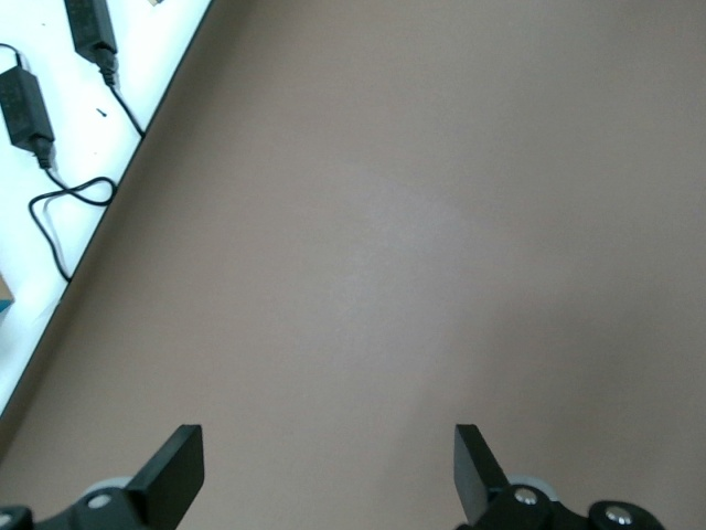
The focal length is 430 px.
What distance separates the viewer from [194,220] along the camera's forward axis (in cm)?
52.3

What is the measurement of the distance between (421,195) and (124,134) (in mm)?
385

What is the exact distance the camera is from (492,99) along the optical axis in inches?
18.30

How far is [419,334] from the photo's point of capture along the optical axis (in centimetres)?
46.7

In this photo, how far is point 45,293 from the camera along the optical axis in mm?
543

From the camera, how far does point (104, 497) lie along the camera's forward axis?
10.5 centimetres

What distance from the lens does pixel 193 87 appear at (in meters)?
0.54

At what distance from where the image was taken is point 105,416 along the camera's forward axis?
1.726 feet

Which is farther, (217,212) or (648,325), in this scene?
(217,212)

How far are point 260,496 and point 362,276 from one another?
0.904ft

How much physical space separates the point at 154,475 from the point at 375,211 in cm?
39.5

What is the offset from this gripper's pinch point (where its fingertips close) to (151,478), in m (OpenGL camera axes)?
(-0.046, 0.005, 0.049)

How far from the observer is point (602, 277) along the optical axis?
0.44 meters

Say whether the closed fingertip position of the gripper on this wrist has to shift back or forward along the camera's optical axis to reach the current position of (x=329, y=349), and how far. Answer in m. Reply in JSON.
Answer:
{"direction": "forward", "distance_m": 0.320}

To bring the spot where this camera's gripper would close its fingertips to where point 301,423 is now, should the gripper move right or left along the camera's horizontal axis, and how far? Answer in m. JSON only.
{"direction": "left", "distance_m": 0.052}

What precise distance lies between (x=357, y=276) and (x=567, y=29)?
349 mm

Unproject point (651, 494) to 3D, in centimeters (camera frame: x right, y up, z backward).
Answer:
(28.4, -21.6, -40.8)

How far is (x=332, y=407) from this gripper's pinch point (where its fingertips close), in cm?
32.7

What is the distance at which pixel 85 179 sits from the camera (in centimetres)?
54.5

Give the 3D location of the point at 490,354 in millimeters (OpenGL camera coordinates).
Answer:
(142, -90, -452)

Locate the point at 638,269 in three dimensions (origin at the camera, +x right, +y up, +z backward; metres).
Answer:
(0.284, 0.000, -0.428)

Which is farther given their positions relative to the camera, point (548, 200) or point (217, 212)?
point (217, 212)

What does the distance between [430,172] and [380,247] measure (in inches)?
3.95

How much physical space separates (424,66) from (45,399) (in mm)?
622

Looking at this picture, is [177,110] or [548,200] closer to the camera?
[548,200]
